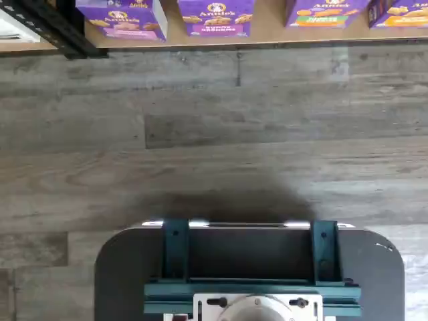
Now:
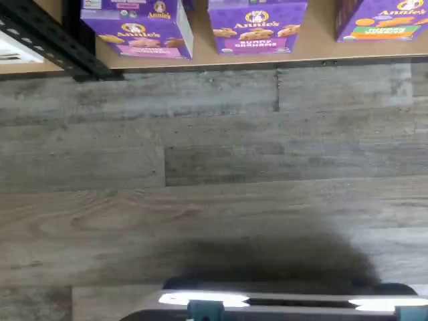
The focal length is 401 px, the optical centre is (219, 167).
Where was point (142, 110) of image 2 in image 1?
[125, 84]
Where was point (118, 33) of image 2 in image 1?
[105, 19]
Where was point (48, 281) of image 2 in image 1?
[46, 228]
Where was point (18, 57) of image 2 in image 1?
[19, 37]
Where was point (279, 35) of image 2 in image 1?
[236, 22]
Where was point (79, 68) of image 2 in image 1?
[71, 47]
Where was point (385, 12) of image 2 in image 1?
[318, 5]
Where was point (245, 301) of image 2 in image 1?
[206, 225]
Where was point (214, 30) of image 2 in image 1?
[183, 17]
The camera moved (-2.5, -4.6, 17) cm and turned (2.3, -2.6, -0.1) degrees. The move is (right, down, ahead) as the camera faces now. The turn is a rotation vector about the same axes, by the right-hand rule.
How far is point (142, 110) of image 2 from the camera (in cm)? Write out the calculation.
In image 1: (125, 84)
Lens distortion: small
Corrected for the turn = (125, 84) rotated by (-2.3, 2.6, 0.1) degrees = (145, 101)
Shift in y = 101 − 110 = -9 px, too small to triangulate
Depth by eye ≈ 84.4 cm
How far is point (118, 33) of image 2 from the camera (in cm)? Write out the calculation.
In image 1: (105, 19)
Lens distortion: small
Corrected for the turn = (105, 19) rotated by (-2.3, 2.6, 0.1) degrees = (126, 38)
Shift in x = 126 − 118 = 8 px, too small to triangulate
Depth by eye ≈ 62.8 cm
